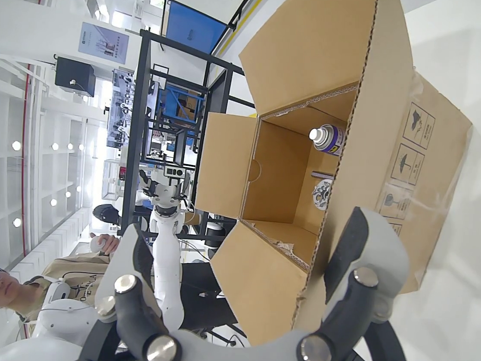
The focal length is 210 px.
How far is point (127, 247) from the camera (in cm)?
9.6
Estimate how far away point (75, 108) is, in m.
4.10
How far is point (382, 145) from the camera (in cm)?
14.6
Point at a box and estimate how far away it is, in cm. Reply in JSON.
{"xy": [331, 57], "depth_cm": 22.8}
